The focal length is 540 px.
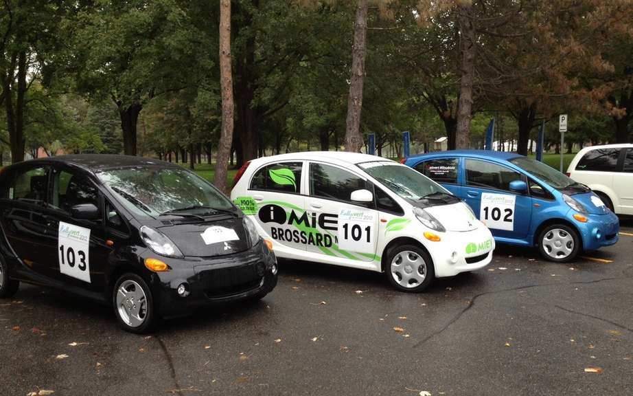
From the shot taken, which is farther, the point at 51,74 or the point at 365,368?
the point at 51,74

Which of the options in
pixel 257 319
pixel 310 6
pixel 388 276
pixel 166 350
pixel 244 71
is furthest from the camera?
pixel 244 71

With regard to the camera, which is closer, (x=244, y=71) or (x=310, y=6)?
(x=310, y=6)

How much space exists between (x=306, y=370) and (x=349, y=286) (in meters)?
2.68

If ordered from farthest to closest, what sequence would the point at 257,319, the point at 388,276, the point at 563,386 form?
the point at 388,276 → the point at 257,319 → the point at 563,386

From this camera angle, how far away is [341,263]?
6.89 meters

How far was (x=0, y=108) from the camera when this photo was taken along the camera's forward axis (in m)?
29.1

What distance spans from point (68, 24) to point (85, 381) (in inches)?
697

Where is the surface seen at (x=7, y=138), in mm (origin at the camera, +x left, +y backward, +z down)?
(22040, -38594, -4241)

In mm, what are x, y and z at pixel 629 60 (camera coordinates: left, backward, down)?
(-13584, -23422, -5966)

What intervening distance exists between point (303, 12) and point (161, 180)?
13133 mm

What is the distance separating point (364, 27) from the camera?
12406 millimetres

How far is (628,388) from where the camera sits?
3812 mm

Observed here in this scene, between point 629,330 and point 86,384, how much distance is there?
186 inches

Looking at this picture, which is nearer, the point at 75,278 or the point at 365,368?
the point at 365,368

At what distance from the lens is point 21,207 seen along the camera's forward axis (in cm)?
589

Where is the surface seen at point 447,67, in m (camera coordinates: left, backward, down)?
(-4.71, -19.38, -4.66)

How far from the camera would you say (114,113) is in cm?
5803

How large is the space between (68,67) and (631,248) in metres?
19.9

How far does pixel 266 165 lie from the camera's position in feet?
25.2

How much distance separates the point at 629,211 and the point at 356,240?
23.9ft

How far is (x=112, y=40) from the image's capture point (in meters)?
15.7

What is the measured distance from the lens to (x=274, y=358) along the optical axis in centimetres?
442
